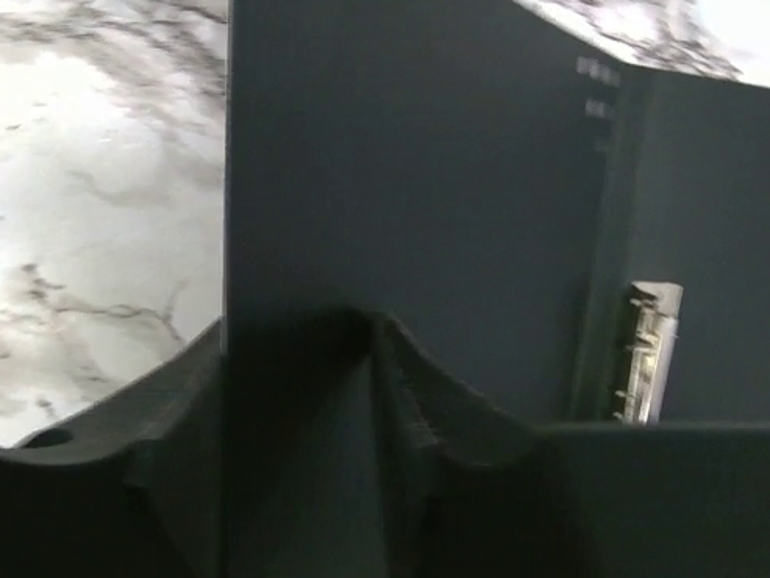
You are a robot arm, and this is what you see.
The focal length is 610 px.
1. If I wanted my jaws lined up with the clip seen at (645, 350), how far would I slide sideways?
With respect to the gripper tips, the lateral displacement of the clip seen at (645, 350) is 15.8 cm right.
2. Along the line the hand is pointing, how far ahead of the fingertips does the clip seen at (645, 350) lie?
The approach-axis offset between the TCP and the clip seen at (645, 350) is 7.1 cm.
